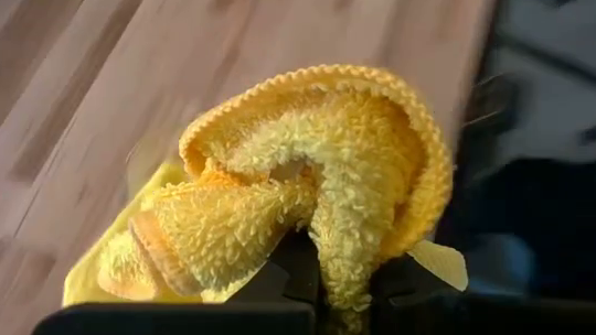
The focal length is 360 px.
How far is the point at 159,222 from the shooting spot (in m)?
0.093

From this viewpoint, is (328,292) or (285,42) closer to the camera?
(328,292)

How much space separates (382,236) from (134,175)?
0.844 feet

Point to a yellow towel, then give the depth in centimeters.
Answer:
[316, 180], 8.2 centimeters

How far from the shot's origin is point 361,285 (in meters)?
0.069

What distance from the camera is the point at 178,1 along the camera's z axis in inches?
12.95

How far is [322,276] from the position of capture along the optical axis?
0.252 ft

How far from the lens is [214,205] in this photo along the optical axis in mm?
91

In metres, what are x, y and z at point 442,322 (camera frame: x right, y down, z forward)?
(0.016, 0.017, 0.039)

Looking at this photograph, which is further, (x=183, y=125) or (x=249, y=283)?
(x=183, y=125)

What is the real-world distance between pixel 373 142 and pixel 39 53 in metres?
0.332

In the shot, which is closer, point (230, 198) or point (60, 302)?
point (230, 198)

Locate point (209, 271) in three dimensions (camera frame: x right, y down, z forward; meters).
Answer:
(-0.022, 0.025, 0.086)

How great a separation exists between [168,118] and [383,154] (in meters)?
0.260

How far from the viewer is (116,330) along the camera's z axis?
3.6 centimetres

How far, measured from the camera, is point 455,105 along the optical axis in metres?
0.350

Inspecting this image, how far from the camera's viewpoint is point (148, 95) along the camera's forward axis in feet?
0.996

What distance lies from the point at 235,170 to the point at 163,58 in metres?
0.259
